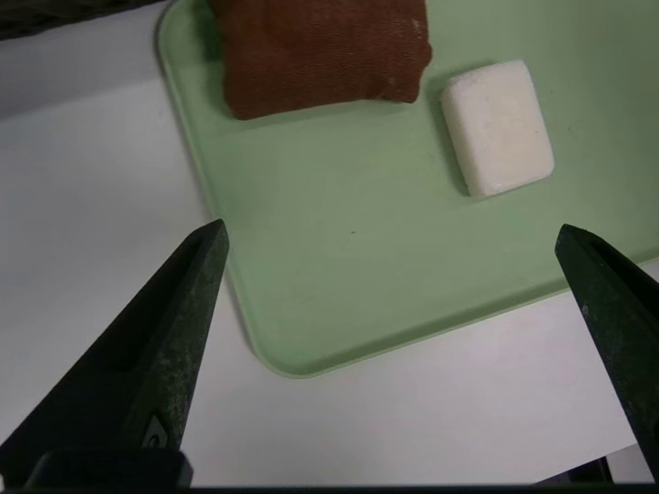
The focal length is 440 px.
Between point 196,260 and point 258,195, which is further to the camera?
point 258,195

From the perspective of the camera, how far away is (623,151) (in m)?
0.325

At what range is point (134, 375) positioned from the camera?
7.5 cm

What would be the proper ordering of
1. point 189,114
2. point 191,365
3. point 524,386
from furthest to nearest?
point 524,386
point 189,114
point 191,365

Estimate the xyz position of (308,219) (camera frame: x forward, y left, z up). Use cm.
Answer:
(31.2, 1.4, 1.9)

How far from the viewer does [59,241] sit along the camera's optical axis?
0.304 meters

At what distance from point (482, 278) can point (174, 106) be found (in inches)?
9.77

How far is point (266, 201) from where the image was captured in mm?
310

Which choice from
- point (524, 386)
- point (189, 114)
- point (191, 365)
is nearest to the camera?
point (191, 365)

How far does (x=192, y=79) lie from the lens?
30.4 cm

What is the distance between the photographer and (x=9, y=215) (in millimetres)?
301

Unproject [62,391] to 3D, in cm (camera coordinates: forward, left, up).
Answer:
(7.2, 4.2, -2.3)

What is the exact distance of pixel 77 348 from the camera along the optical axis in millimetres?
306

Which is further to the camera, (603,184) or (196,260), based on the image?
(603,184)

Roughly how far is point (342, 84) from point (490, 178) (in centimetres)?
11.5

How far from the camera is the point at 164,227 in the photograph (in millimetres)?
308

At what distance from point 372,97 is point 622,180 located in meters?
0.206

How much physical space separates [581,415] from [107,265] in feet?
1.200

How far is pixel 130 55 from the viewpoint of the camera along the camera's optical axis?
0.997 ft

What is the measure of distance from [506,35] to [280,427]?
0.329m

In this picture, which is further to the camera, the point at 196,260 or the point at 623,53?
the point at 623,53

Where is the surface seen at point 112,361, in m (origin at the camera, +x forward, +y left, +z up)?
(0.079, 0.038, -0.020)

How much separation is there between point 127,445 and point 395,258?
26.2 centimetres
